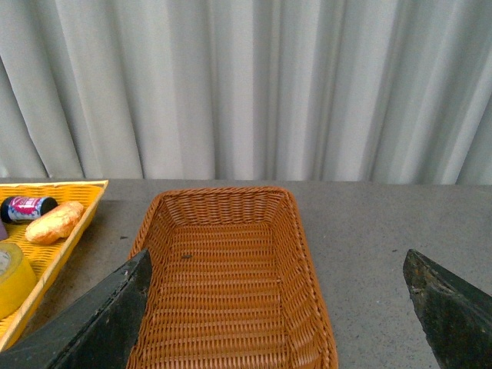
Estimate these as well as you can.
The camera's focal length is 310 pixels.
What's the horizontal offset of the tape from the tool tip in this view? 30.7 cm to the left
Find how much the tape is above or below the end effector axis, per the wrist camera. 22.9 cm down
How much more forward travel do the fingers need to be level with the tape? 20.8 cm
